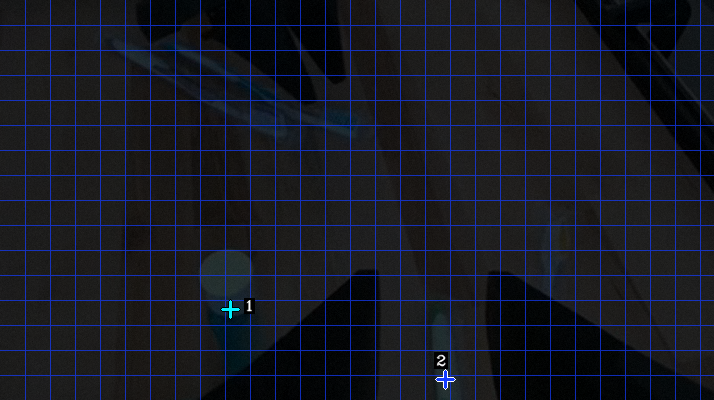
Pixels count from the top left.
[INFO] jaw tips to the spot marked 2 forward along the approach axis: 153 mm
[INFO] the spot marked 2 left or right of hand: right
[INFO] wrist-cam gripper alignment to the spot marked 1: left 74 mm / down 75 mm
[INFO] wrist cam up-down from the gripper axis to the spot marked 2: down 142 mm
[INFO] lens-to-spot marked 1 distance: 244 mm
